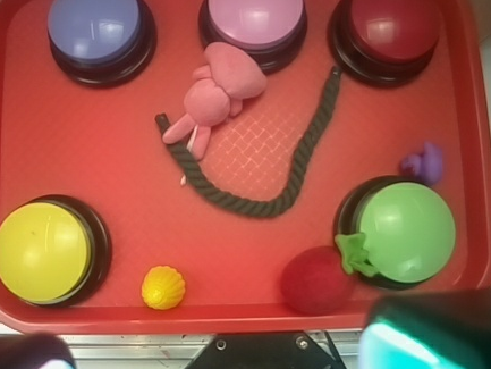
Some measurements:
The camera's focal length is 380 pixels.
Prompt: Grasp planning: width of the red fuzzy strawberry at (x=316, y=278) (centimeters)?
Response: approx. 4.7 cm

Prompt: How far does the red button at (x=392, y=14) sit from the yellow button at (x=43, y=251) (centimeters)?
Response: approx. 30.4 cm

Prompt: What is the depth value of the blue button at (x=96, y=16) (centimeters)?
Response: approx. 26.4 cm

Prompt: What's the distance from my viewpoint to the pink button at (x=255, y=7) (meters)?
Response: approx. 0.270 m

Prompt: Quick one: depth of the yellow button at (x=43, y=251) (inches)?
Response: approx. 10.0 in

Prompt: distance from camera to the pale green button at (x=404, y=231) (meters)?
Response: approx. 0.255 m

